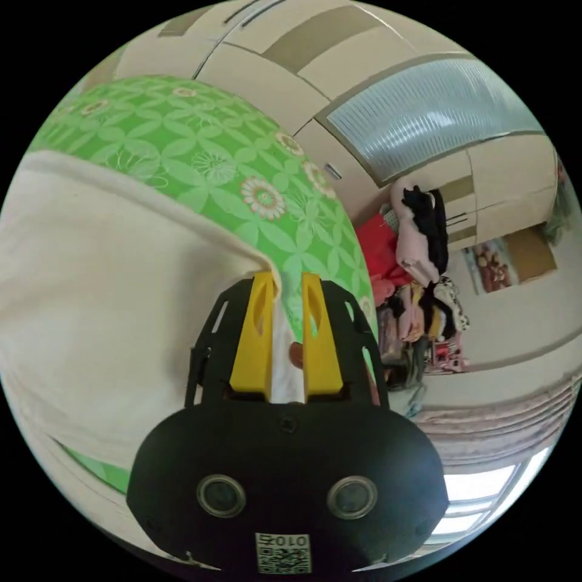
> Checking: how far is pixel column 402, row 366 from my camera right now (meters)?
1.197 m
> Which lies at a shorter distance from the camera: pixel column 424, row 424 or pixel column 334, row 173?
pixel column 334, row 173
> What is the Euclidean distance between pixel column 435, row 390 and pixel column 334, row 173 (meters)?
1.924 m
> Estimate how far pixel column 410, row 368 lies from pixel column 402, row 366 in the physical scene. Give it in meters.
0.133 m
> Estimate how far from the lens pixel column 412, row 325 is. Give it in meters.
1.109 m
